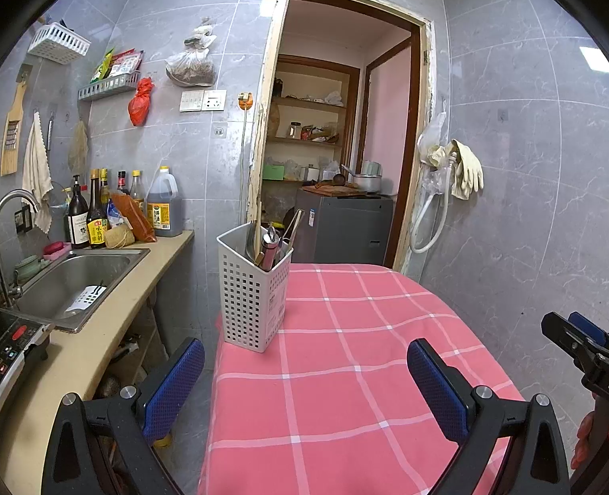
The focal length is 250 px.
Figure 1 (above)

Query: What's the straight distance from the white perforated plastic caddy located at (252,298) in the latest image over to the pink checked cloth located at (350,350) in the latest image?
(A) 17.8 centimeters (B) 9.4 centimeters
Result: (A) 17.8 centimeters
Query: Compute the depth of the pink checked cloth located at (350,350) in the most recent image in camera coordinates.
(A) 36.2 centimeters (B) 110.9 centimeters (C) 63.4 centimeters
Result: (A) 36.2 centimeters
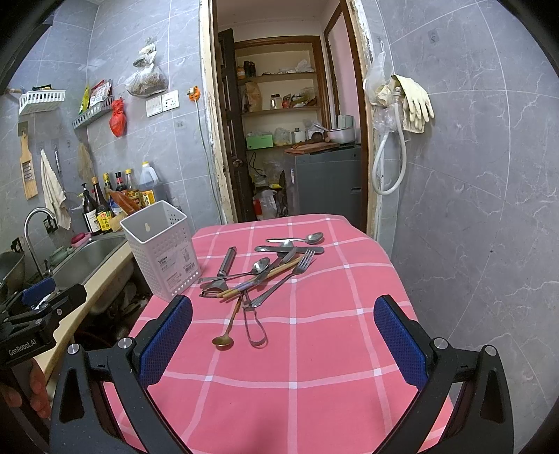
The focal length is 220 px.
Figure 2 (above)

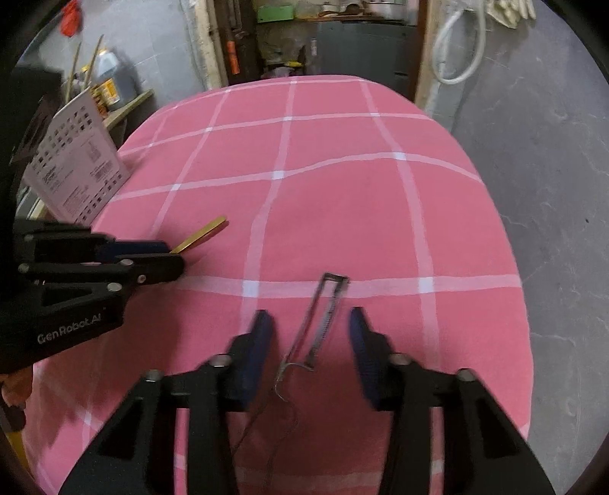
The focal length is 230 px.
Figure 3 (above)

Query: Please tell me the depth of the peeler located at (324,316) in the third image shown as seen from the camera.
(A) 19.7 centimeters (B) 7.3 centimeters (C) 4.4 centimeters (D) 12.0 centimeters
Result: (D) 12.0 centimeters
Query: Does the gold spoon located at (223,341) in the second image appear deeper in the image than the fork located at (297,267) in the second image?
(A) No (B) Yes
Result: (A) No
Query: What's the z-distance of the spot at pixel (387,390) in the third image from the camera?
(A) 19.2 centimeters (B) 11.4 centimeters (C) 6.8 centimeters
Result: (C) 6.8 centimeters
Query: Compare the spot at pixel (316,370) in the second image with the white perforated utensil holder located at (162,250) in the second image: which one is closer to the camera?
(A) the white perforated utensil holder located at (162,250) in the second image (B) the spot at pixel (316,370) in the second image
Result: (B) the spot at pixel (316,370) in the second image
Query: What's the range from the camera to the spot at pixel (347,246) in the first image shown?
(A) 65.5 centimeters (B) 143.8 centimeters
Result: (B) 143.8 centimeters
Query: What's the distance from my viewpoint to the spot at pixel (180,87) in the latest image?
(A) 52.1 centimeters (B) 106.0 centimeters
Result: (A) 52.1 centimeters
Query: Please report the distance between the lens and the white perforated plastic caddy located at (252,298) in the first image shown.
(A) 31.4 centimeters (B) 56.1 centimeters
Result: (A) 31.4 centimeters
